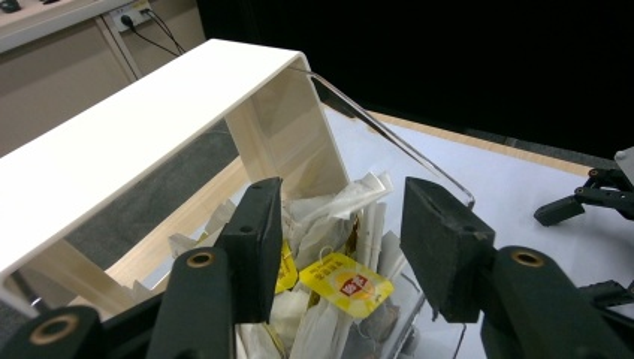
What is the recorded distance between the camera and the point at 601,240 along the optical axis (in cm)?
32.9

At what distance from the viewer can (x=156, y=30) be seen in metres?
1.410

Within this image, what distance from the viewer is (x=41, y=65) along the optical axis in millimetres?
1150

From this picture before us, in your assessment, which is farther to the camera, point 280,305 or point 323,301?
point 280,305

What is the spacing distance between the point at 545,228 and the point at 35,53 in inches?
60.45

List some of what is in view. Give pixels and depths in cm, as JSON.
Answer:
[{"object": "yellow-tagged tea bag", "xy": [344, 286], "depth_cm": 12.2}]

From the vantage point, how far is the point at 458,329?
290mm

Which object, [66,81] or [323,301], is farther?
[66,81]

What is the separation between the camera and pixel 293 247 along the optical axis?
15.5cm

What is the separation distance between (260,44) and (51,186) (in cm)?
142.4

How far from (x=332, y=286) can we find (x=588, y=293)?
270 millimetres

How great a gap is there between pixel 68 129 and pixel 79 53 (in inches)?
56.45

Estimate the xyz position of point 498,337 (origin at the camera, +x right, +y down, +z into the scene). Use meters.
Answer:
(0.037, 0.032, 0.066)

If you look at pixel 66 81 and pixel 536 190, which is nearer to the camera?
pixel 536 190

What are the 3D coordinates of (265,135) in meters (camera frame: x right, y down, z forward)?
(-0.033, -0.028, 0.207)

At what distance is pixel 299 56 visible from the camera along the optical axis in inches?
5.91

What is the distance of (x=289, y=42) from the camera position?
1368 millimetres

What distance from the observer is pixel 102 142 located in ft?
0.397
